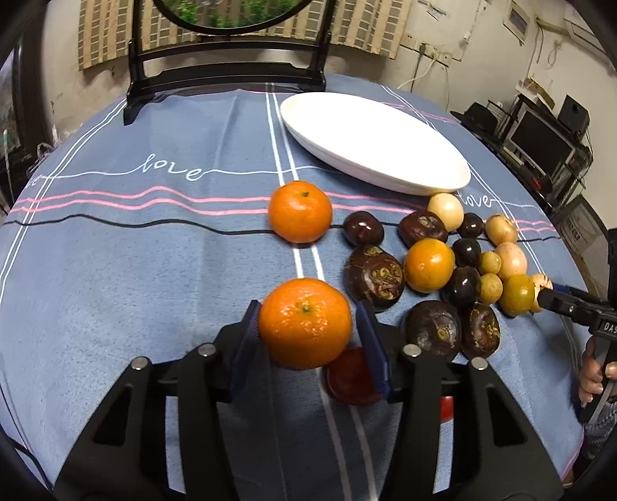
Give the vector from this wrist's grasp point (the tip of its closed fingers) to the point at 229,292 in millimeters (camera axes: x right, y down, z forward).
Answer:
(-46, -7, 2)

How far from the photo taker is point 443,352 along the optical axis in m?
0.110

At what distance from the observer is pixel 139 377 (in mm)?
55

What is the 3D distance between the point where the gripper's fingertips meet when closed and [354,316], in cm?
2.9

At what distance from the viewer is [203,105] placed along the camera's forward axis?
0.298 meters

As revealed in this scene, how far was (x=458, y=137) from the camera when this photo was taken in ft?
1.273

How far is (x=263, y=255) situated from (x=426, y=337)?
11.3cm

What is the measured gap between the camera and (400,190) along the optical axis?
20.2 centimetres

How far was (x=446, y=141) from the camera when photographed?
29.7 centimetres

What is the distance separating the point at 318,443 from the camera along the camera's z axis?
0.086 metres

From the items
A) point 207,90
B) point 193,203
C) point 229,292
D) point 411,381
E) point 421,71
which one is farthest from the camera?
point 421,71

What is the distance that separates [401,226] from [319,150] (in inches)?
3.83

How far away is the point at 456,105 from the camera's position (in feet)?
3.362

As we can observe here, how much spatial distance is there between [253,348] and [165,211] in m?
0.127

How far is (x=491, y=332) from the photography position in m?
0.122

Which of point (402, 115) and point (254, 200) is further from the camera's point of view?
point (402, 115)

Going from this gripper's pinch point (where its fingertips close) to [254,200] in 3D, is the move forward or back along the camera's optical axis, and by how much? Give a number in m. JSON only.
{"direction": "forward", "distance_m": 0.054}

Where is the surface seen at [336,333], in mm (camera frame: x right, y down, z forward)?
(12, 39, 99)

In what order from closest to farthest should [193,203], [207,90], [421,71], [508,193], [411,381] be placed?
[411,381] → [193,203] → [508,193] → [207,90] → [421,71]

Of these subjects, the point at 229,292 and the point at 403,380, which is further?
the point at 229,292

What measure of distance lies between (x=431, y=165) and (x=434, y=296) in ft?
0.664

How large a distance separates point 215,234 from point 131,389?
0.120m

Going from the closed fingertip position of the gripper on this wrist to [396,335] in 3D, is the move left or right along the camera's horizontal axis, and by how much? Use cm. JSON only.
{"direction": "right", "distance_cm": 3.6}

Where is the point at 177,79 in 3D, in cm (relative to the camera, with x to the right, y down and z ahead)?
(-23.3, -29.4, 30.0)

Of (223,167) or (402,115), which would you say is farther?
(402,115)

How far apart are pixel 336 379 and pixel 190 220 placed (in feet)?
0.462

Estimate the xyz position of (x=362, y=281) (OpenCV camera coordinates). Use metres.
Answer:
(0.032, 0.022, 0.136)
